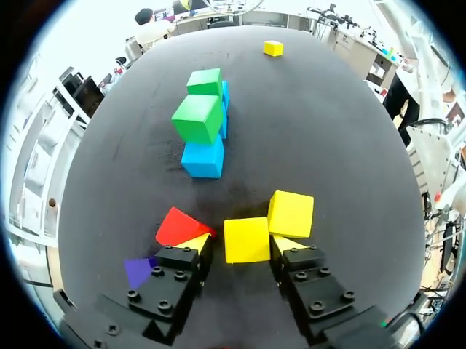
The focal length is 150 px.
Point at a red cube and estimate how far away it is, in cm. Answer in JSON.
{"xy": [178, 227], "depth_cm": 9.3}
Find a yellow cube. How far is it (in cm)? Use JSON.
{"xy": [246, 240], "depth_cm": 9.6}
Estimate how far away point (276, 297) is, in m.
0.10
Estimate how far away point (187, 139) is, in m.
0.12
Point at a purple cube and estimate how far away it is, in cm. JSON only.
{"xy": [139, 272], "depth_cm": 8.5}
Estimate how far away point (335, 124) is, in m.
0.17
